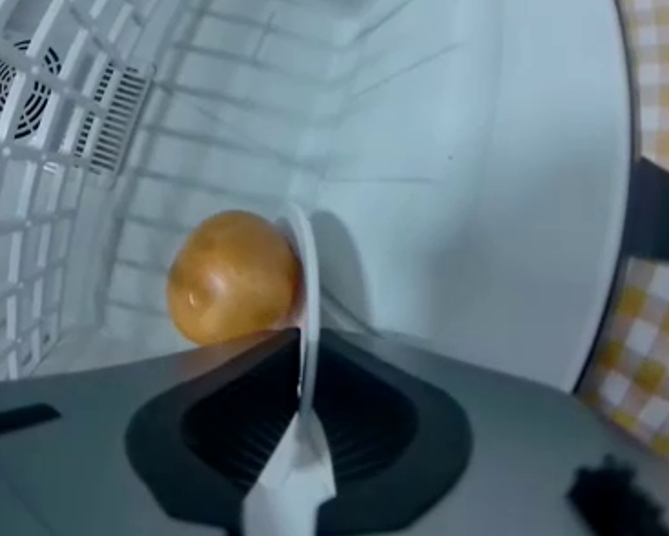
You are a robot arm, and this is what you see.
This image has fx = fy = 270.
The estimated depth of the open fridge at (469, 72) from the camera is 8.5 centimeters.
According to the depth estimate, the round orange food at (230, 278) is 11.5 centimeters from the camera.
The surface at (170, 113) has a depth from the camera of 16.0 centimeters.
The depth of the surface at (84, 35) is 6.7 centimeters.
